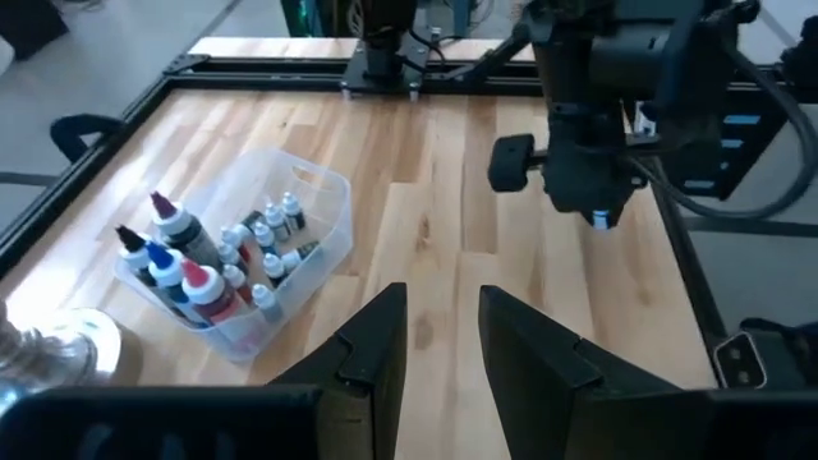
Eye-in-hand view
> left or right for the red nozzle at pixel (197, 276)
left
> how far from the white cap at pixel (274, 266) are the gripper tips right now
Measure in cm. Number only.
34.4
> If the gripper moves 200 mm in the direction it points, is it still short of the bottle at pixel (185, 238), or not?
Yes.
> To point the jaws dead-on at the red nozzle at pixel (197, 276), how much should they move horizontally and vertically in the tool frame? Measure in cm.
left by 18.2, down by 8.8
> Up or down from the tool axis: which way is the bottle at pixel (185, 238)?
down
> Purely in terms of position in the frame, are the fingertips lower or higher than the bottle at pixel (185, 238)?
Lower.
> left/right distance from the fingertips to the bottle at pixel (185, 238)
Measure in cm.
left by 21.8
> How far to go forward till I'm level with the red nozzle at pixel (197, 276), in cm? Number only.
19.9
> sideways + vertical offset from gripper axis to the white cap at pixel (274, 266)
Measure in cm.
left by 15.1, down by 11.8
